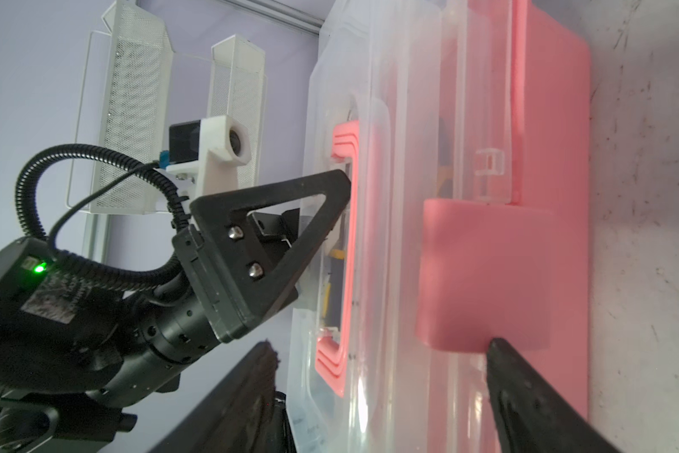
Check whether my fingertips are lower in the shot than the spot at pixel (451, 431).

No.

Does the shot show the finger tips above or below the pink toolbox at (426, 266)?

In the shot, the finger tips are below the pink toolbox at (426, 266).

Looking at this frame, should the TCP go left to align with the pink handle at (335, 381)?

yes

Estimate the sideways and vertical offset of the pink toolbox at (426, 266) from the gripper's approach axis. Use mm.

You'd move 16 mm right and 24 mm up.

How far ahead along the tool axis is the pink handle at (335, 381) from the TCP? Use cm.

Still 2.3 cm.

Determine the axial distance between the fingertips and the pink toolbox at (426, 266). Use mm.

It's 15 mm.

